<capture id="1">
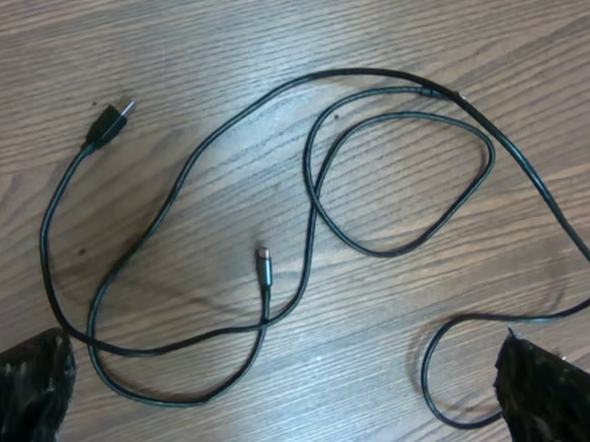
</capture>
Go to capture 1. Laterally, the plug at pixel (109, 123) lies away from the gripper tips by 4.9 inches to the left.
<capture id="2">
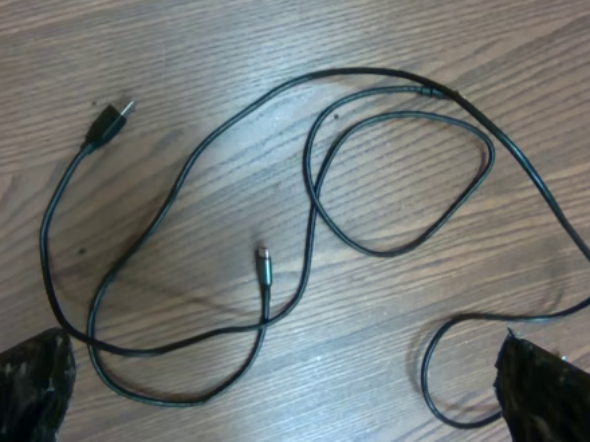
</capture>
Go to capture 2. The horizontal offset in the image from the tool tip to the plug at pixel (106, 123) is 5.0 inches to the left.
